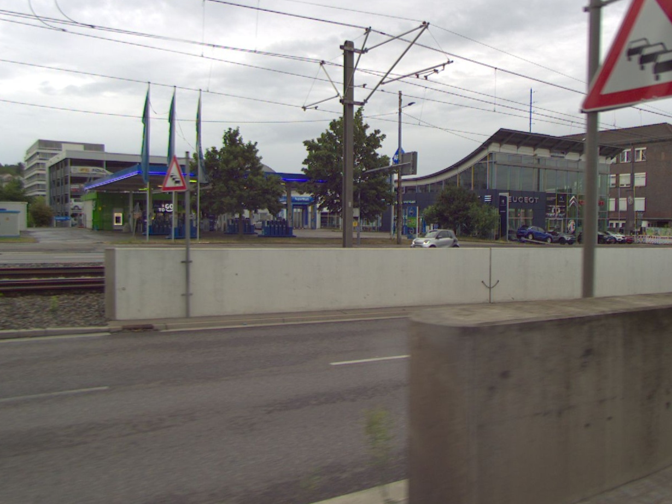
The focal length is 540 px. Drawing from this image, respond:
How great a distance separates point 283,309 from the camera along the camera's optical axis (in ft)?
39.1

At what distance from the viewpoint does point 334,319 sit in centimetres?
1121

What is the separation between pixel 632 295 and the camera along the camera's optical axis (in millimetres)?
17949

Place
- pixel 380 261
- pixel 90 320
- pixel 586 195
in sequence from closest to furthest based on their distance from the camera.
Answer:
pixel 90 320 < pixel 380 261 < pixel 586 195

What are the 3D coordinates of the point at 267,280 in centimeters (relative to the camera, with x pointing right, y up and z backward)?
(-153, -61, -1205)

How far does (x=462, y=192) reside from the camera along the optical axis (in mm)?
57933

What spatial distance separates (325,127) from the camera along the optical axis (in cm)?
4224

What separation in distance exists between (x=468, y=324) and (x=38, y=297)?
8.49 m

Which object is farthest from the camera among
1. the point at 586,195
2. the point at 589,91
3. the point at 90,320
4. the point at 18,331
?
the point at 586,195

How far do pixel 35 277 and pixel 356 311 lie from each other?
7.37m

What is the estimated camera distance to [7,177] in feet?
234

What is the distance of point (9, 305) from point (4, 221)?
3752 centimetres

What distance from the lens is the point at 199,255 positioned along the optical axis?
11.2 metres

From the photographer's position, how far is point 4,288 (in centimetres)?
1113

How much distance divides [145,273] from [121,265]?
0.47 metres

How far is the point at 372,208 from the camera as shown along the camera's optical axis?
146ft

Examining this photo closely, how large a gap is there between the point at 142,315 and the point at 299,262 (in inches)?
143

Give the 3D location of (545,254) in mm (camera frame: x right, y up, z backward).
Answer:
(6646, -68, -16986)

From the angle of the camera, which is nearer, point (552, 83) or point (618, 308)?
point (552, 83)

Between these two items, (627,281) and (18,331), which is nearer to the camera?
(18,331)

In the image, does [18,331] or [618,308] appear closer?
[18,331]

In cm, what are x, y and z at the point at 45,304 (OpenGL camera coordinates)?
(-548, -95, -1024)

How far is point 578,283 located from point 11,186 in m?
64.8
